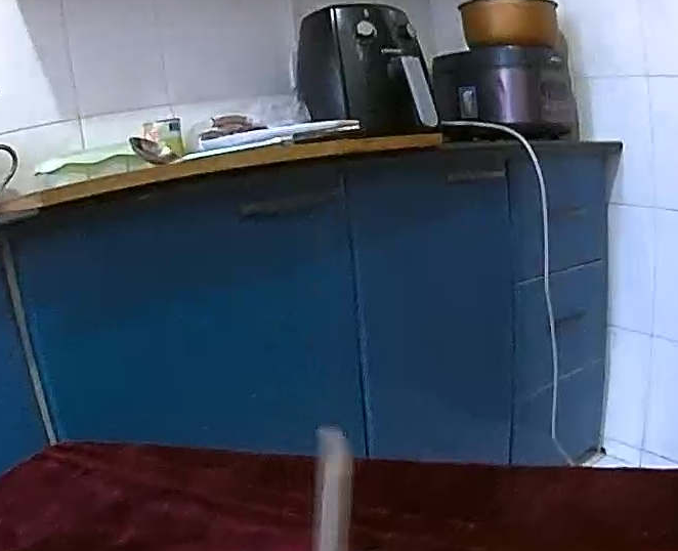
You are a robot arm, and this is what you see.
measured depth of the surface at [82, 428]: 27.0 in
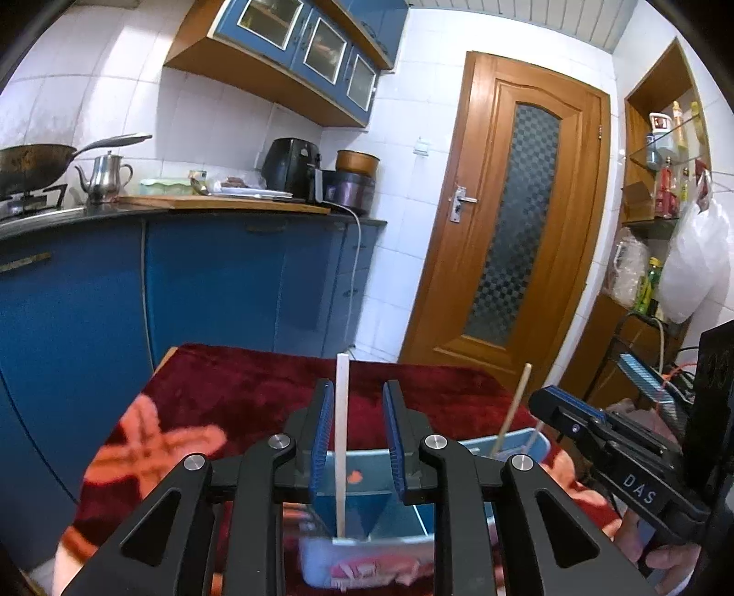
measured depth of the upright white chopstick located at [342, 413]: 5.7 in
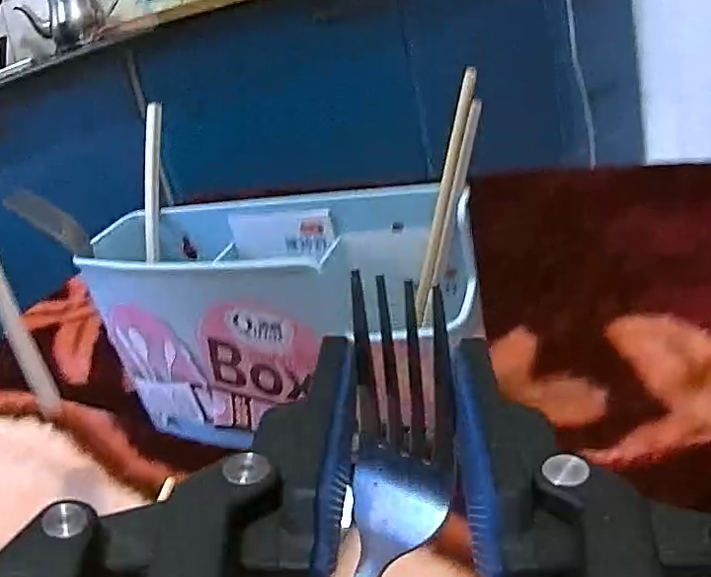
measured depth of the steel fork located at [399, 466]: 5.0 in
